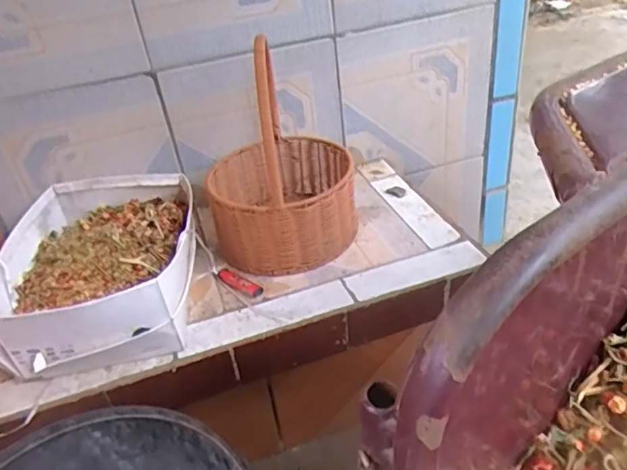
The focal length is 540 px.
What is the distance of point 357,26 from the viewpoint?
89.0 cm

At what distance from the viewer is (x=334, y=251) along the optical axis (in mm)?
796

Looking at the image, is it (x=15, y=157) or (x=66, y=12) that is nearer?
(x=66, y=12)

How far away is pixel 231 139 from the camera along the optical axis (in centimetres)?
93.1

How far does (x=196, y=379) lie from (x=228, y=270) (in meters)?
0.174

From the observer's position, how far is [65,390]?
0.650 m

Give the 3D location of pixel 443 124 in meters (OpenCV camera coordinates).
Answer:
(0.254, -0.216, 1.054)

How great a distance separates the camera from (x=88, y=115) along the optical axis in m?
0.859

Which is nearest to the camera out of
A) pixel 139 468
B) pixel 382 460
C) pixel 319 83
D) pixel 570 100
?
pixel 382 460

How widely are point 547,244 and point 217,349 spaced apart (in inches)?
20.69

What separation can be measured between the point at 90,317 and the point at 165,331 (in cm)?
8.7

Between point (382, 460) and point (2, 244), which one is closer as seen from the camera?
point (382, 460)

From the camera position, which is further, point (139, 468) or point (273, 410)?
point (273, 410)

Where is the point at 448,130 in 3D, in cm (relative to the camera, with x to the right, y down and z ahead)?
(26.5, -20.6, 106.4)

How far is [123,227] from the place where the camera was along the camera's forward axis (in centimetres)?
76.6

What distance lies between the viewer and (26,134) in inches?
33.00

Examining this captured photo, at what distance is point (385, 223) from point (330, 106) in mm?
237

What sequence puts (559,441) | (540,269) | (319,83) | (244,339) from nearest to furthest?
(540,269), (559,441), (244,339), (319,83)

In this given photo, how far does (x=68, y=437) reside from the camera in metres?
0.525

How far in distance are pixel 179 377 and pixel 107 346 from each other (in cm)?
9.5

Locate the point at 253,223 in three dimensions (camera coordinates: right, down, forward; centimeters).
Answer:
(-8.3, -1.5, 74.3)

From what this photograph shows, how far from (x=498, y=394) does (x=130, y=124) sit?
71.5 cm

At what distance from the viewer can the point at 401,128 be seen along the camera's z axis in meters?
1.029
